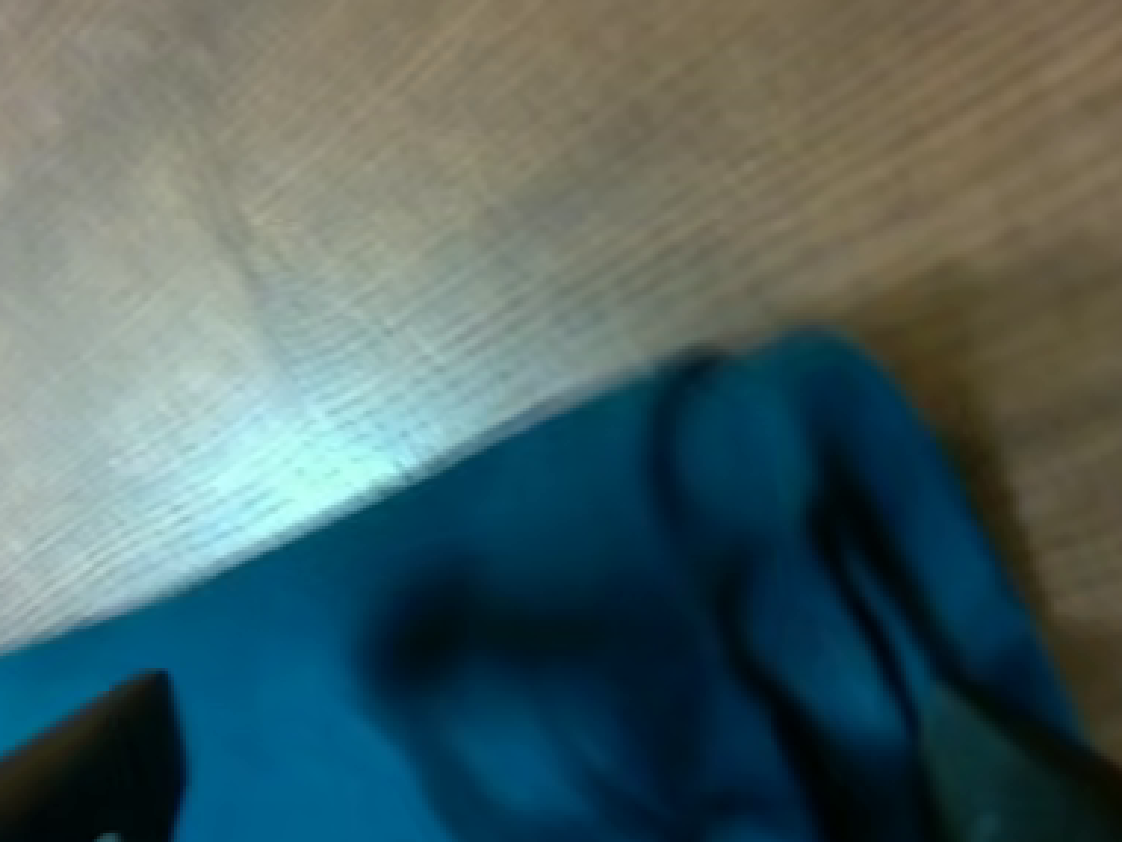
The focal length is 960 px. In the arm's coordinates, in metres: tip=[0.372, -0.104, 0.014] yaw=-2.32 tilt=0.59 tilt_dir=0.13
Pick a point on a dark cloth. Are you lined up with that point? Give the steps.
Dark cloth: at (565, 686)
Going straight down, the gripper lands at: (660, 648)
Gap right in the picture ≈ -0.013 m
Gap up in the picture ≈ -0.008 m
Picture right, in the arm's axes = (cos(yaw), sin(yaw)) = (cos(-2.32), sin(-2.32)) = (-0.681, -0.732)
Picture up, in the arm's axes = (-sin(yaw), cos(yaw)) = (0.732, -0.681)
Move = gap right * picture right + gap up * picture up = -0.013 * (-0.681, -0.732) + (-0.008) * (0.732, -0.681) = (0.003, 0.015) m
Target = tip + move = (0.372, -0.104) + (0.003, 0.015) = (0.375, -0.089) m
Length of the move = sqrt(0.003^2 + 0.015^2) = 0.015 m
Lined up (within 0.02 m)? 0.015 < 0.02, so yes
